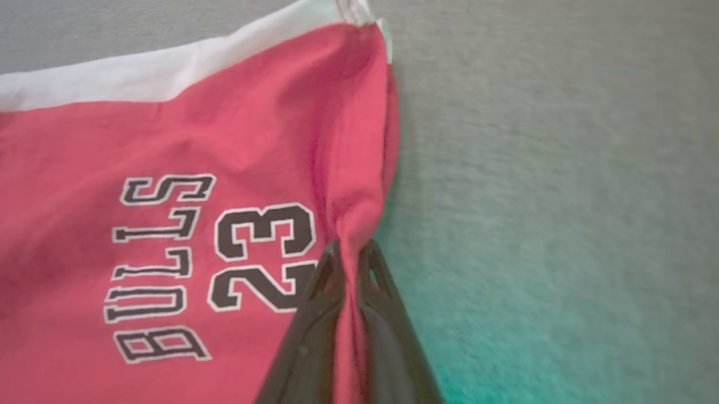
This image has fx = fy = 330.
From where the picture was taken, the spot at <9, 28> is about 203 mm away.
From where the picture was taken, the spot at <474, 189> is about 119 mm away.
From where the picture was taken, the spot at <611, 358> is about 95 mm away.
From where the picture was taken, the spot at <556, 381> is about 93 mm away.
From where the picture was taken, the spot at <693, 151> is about 121 mm away.
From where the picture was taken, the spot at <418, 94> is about 140 mm away.
